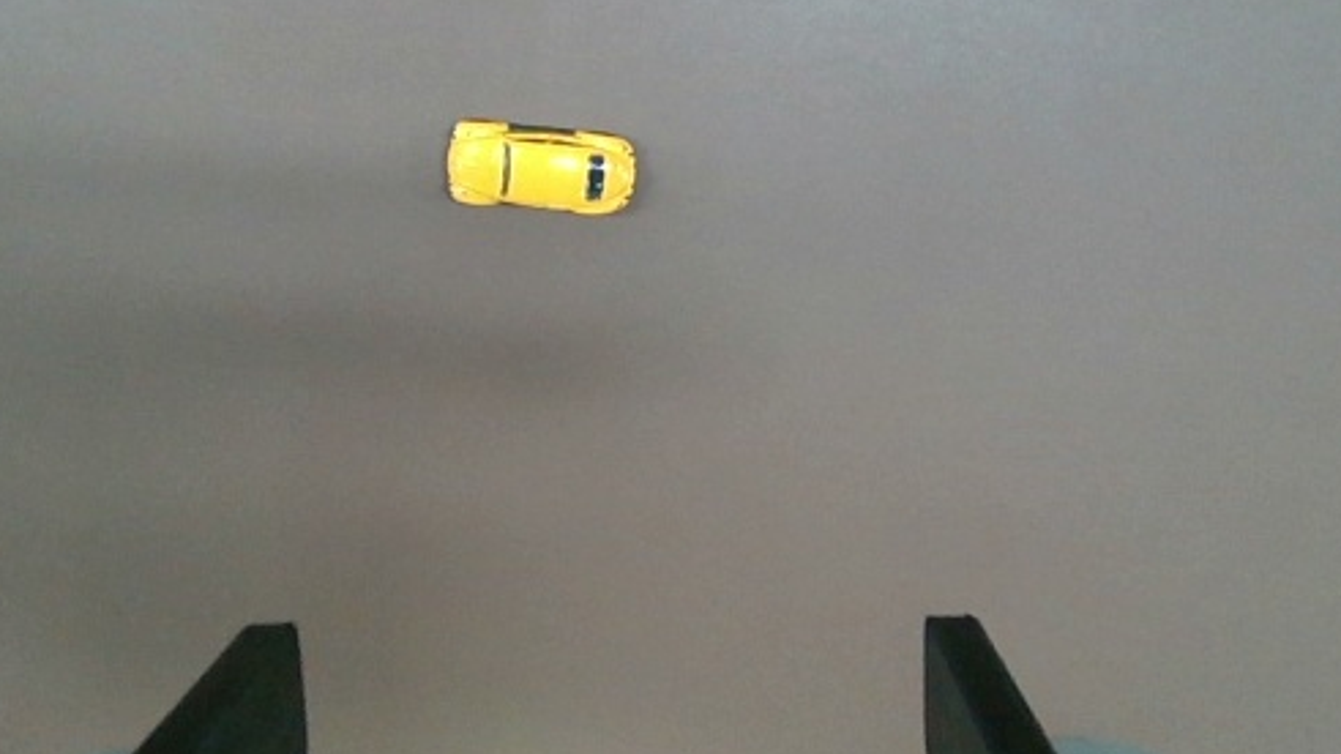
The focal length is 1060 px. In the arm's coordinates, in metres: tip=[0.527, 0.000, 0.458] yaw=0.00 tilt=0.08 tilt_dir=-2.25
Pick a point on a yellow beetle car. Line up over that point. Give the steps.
Yellow beetle car: pixel (574, 170)
Going straight down, the gripper lands at: (698, 214)
Error right in the image ≈ -0.065 m
Error up in the image ≈ 0.031 m
Image right, in the arm's axes = (cos(yaw), sin(yaw)) = (cos(0.00), sin(0.00)) = (1.000, 0.000)
Image up, in the arm's axes = (-sin(yaw), cos(yaw)) = (0.000, 1.000)
Move = error right × image right + error up × image up = -0.065 × (1.000, 0.000) + 0.031 × (0.000, 1.000) = (-0.065, 0.031) m
Goal = tip + move = (0.527, 0.000) + (-0.065, 0.031) = (0.462, 0.031) m
Distance to move = √((-0.065)² + 0.031²) = 0.072 m
Lined up before the move (within 0.02 m)? 0.072 ≥ 0.02, so no
